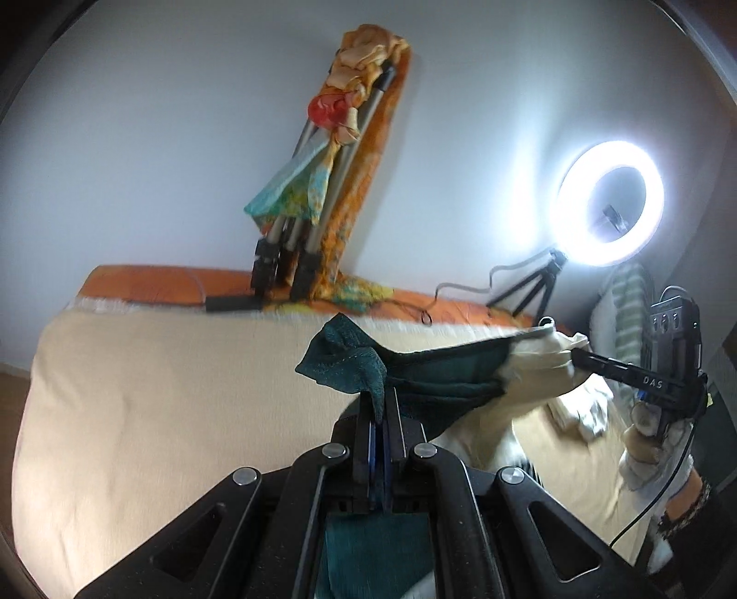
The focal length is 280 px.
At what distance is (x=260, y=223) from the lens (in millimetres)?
265

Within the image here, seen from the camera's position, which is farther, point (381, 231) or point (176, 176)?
point (381, 231)

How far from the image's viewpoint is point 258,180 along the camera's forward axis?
28.1 cm

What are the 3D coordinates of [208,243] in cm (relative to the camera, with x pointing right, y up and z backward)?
(-20.7, 9.5, -30.9)

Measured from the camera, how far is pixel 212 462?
165 millimetres

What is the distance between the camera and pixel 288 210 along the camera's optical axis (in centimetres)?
26.0

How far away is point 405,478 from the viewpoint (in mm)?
72

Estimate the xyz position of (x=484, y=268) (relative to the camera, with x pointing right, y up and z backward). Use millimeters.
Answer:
(206, 91, -492)

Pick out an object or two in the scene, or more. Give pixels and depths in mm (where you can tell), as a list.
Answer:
- bed (161, 391): 182 mm
- green-and-white garment (441, 369)

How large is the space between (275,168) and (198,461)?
0.30m

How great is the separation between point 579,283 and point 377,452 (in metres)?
0.83

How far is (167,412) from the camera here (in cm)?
17.4

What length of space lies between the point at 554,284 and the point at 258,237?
0.54m

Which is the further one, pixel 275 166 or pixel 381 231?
pixel 381 231

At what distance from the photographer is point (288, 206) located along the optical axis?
257 mm

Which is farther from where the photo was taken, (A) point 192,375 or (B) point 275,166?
(B) point 275,166

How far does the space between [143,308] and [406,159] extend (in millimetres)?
353

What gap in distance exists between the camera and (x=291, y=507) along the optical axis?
5.4 cm
